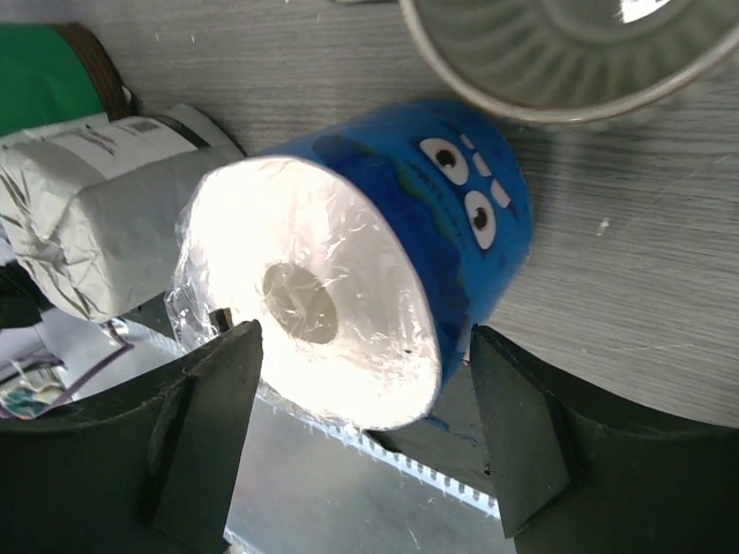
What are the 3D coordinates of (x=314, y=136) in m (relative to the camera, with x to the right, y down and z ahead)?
(-0.018, -0.045, 0.145)

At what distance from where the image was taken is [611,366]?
21.5 centimetres

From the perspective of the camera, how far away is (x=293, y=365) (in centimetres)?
16.5

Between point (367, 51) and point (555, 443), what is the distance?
0.631 ft

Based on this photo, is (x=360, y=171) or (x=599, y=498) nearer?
(x=599, y=498)

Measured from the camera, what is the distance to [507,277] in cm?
17.3

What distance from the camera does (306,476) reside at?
0.446m

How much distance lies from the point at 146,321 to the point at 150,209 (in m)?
0.295

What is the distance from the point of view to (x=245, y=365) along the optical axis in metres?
0.128

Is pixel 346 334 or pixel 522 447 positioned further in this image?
pixel 346 334

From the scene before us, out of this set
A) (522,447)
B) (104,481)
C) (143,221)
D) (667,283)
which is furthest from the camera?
(143,221)

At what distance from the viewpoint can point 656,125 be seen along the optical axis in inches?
6.39

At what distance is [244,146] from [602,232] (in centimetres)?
21.3

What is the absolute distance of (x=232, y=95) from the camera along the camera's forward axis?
272 mm

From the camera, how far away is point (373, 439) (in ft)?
1.116

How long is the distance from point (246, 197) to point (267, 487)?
1.545ft

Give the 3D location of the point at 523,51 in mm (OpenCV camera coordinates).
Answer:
(54, -80, 160)

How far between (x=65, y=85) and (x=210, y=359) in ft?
0.948

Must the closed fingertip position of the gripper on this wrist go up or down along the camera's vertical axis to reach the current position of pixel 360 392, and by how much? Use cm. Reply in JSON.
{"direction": "down", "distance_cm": 2.2}

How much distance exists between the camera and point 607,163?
177 millimetres

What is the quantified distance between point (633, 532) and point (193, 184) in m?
0.250

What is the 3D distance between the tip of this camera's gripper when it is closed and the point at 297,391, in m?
0.044

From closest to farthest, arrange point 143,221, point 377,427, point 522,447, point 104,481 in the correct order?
point 104,481 < point 522,447 < point 377,427 < point 143,221

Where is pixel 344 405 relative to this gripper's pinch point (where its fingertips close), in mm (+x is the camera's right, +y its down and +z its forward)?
(-7, 28, 12)

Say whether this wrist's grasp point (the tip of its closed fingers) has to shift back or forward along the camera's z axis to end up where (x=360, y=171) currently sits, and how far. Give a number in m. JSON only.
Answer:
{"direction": "back", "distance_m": 0.023}

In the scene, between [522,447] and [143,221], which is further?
[143,221]

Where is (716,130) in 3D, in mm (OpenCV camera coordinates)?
(119, -50, 154)
